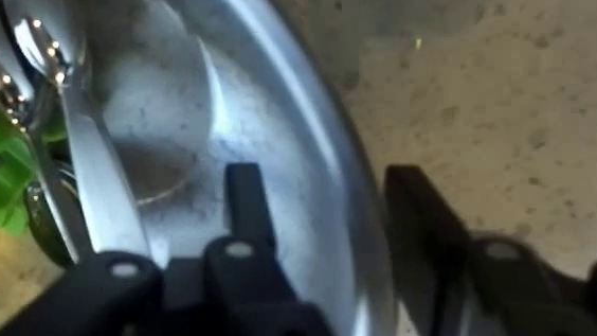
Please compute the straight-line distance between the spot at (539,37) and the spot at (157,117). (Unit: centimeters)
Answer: 10.2 cm
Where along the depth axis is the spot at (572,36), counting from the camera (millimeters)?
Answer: 184 mm
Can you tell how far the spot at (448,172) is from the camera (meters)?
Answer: 0.210 m
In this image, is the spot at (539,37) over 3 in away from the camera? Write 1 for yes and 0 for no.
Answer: 1
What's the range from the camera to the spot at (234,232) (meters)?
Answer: 0.136 m
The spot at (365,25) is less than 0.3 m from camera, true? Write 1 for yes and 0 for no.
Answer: 1
